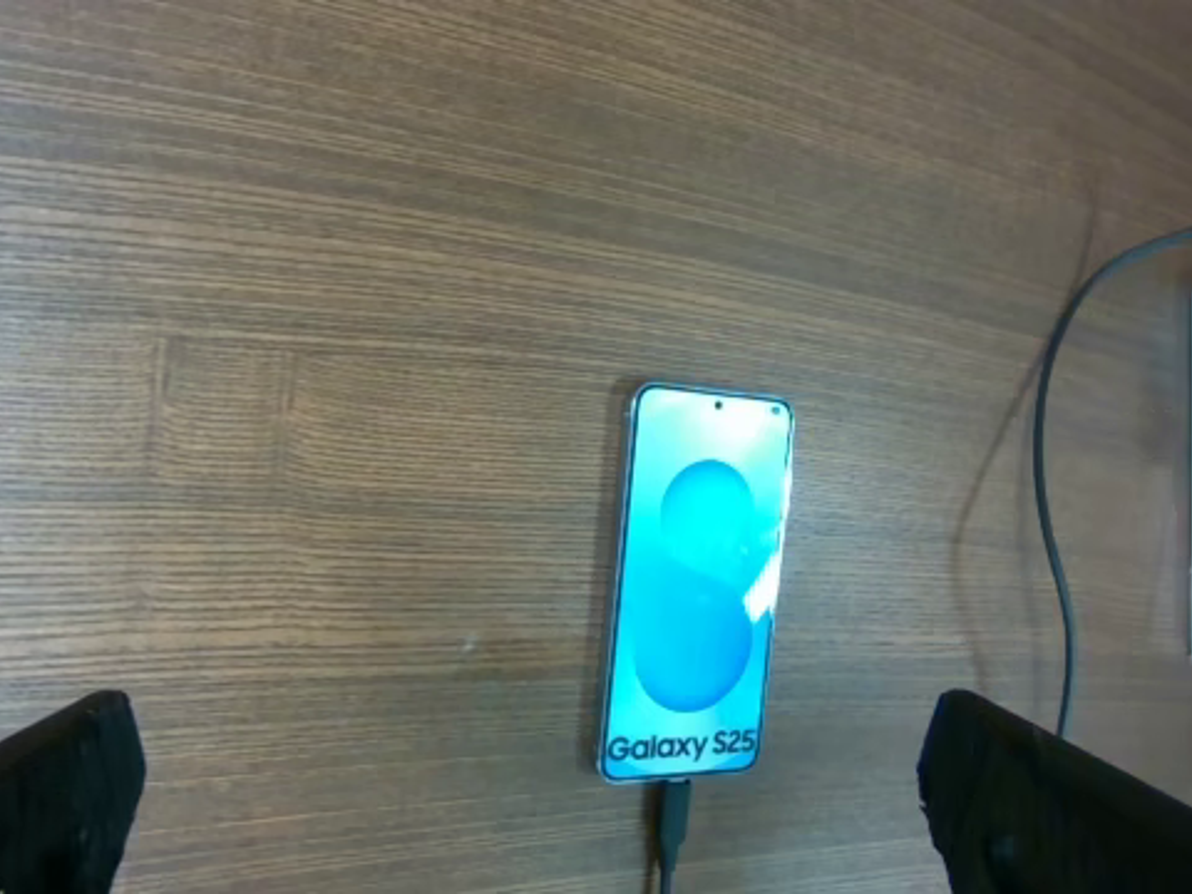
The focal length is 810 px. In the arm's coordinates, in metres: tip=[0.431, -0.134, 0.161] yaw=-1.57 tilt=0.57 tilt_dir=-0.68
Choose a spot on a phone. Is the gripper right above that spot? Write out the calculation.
Phone: at (704, 507)
Spot straight below the gripper: (329, 539)
Offset right in the picture ≈ 0.136 m
Offset up in the picture ≈ 0.007 m
Picture right, in the arm's axes = (cos(yaw), sin(yaw)) = (cos(-1.57), sin(-1.57)) = (0.001, -1.000)
Picture up, in the arm's axes = (-sin(yaw), cos(yaw)) = (1.000, 0.001)
Move = offset right × picture right + offset up × picture up = 0.136 × (0.001, -1.000) + 0.007 × (1.000, 0.001) = (0.007, -0.136) m
Goal = tip + move = (0.431, -0.134) + (0.007, -0.136) = (0.438, -0.270) m
Length of the move = √(0.007² + (-0.136)²) = 0.136 m
Lined up (within 0.02 m)? 0.136 ≥ 0.02, so no
